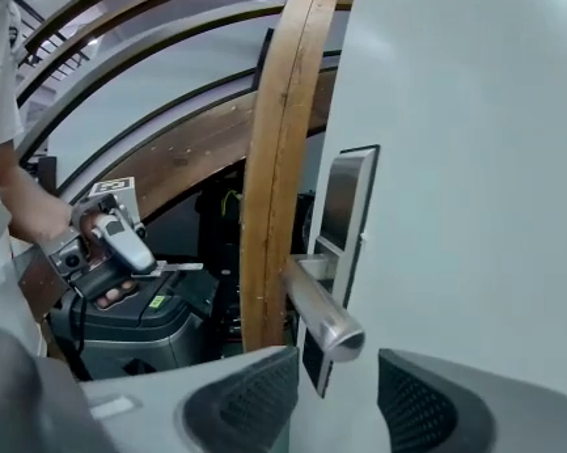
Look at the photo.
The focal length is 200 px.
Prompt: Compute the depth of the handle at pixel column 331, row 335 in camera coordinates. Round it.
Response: ~0.10 m

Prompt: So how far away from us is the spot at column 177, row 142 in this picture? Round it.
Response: ~0.59 m

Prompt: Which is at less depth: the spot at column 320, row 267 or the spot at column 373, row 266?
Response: The spot at column 373, row 266

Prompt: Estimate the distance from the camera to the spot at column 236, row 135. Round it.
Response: ~0.63 m

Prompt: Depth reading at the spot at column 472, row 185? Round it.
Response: ~0.07 m

